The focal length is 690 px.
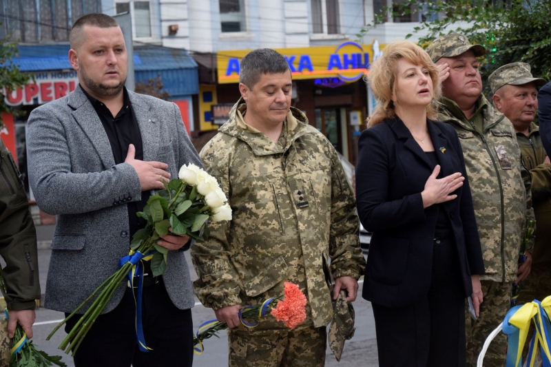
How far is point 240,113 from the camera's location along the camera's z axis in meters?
3.67

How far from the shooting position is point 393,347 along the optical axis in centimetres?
333

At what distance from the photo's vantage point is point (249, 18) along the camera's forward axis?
2134 cm

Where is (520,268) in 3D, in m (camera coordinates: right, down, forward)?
(1.47, 0.51, 4.12)

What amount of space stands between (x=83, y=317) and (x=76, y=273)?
0.68 ft

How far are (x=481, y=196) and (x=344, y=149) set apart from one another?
18.9m

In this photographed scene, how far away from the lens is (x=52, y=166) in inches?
116

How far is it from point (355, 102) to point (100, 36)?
1977 cm

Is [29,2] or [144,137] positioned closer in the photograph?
[144,137]

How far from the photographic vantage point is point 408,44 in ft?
11.6

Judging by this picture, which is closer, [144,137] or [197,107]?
[144,137]

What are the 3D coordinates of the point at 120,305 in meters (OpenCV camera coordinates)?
(-0.69, 0.54, 3.05)

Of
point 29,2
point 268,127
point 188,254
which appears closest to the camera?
point 268,127

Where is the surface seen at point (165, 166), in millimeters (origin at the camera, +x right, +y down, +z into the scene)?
(-491, -77, 3061)

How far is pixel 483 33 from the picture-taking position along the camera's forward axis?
19.6ft

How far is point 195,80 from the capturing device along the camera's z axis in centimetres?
2038

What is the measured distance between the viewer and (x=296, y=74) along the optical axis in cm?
2084

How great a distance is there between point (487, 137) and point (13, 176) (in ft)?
8.36

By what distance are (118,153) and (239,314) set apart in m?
0.98

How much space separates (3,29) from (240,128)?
676 inches

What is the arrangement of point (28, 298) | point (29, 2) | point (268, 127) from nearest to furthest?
point (28, 298) < point (268, 127) < point (29, 2)

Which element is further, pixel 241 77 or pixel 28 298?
pixel 241 77

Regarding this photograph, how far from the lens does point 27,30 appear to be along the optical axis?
18.7 m
